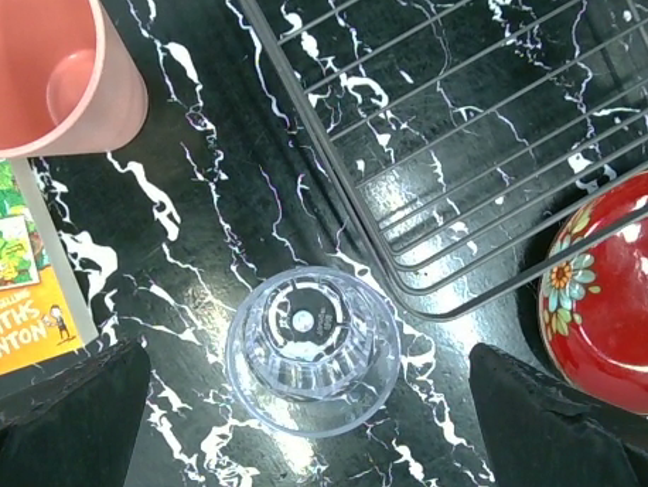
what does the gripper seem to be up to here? it seems to be lining up to grasp the item between its jaws.
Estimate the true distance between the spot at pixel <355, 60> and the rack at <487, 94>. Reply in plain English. Straight line: 3.3 inches.
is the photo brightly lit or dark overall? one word bright
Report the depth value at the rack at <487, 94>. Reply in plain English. Roughly 13.7 inches from the viewpoint.
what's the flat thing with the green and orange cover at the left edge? a book
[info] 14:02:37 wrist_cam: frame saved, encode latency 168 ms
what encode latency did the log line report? 168 ms
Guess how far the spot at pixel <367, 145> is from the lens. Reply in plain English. The spot at pixel <367, 145> sits about 13.5 inches away.
